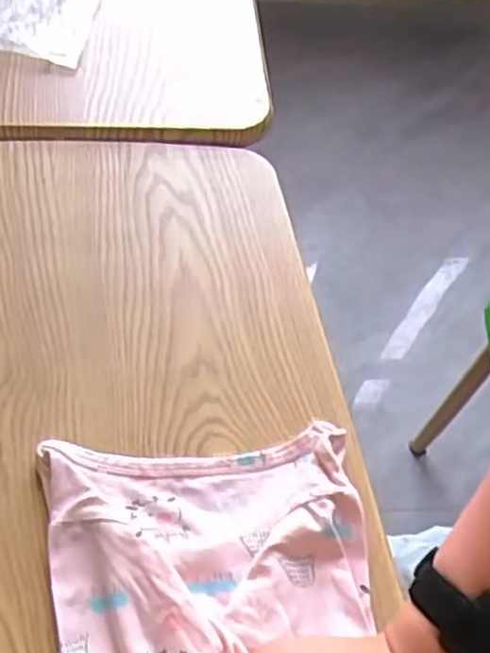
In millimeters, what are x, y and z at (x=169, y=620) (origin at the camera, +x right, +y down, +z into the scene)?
(-44, 169, 418)

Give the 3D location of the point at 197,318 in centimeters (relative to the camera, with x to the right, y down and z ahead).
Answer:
(-3.6, -0.5, 55.2)

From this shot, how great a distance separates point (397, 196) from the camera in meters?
1.719

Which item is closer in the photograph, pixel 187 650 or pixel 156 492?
pixel 187 650

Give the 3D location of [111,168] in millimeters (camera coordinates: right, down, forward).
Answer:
(-112, -131, 622)

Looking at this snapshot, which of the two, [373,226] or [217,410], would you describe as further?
[373,226]

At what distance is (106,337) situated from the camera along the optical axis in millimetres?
535

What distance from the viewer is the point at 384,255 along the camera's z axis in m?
1.630

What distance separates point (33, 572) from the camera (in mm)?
432

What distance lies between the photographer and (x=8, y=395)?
0.490 meters

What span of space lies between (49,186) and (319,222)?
1060mm

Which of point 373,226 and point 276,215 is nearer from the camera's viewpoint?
point 276,215

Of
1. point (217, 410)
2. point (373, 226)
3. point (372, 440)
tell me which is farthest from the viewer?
point (373, 226)

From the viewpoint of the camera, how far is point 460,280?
1.630 meters

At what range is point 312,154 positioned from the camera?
170.0cm

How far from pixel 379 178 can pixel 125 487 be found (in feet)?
4.567

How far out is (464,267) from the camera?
1.650m

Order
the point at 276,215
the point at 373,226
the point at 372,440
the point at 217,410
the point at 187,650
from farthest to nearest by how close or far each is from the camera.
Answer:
the point at 373,226 → the point at 372,440 → the point at 276,215 → the point at 217,410 → the point at 187,650

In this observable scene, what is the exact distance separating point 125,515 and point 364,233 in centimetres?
125.7

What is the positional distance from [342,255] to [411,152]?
1.241 feet

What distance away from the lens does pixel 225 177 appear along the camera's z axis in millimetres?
635

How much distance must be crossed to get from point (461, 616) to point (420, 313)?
4.117 ft

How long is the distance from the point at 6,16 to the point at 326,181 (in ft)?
3.471
